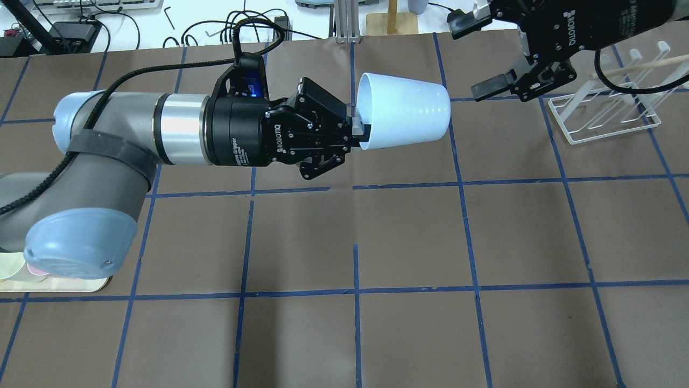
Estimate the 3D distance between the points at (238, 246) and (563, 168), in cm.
76.6
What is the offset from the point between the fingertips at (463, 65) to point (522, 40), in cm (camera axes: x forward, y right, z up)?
-1.9, 5.4, 1.9
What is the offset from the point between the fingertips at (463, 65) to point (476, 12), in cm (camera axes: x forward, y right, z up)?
-5.2, -0.5, 3.2
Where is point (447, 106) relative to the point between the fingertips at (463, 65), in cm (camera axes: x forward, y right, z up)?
-2.8, -2.5, -5.1
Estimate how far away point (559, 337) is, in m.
0.730
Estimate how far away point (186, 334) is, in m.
0.768
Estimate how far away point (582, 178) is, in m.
0.864
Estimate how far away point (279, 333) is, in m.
0.758
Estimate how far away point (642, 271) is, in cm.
77.4
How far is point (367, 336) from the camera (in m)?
0.745
